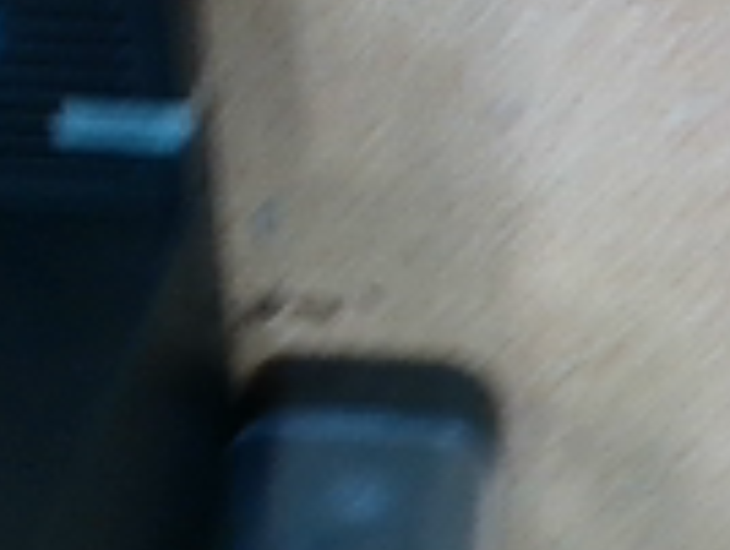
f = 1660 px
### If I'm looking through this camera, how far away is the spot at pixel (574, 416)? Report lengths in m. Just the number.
0.484

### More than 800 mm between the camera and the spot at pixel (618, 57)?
no

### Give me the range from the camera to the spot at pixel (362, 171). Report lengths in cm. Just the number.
44.5

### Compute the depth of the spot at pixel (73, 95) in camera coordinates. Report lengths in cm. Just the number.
40.9

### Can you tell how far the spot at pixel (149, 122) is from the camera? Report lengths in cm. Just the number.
41.1

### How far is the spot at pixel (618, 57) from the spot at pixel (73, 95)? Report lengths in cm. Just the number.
13.5

